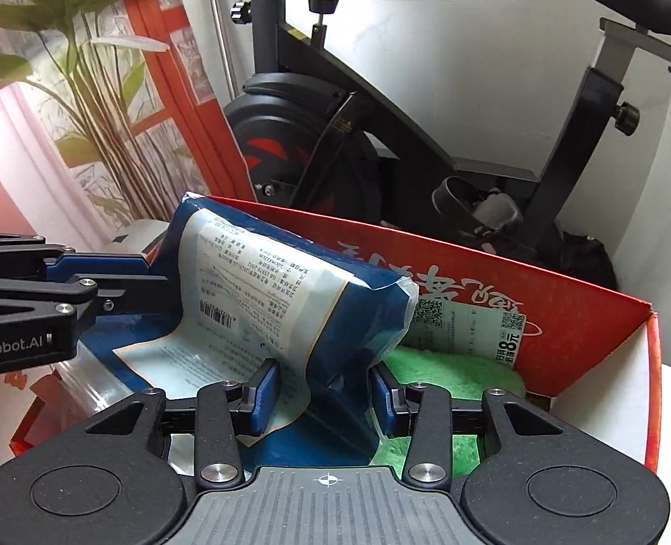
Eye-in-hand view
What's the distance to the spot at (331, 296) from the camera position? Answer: 12.7cm
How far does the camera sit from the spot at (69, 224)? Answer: 40.5cm
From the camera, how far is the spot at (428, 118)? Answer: 83.5cm
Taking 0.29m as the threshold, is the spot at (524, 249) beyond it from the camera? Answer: yes
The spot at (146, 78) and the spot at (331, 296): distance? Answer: 52.7cm
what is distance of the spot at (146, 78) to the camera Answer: 43.7cm
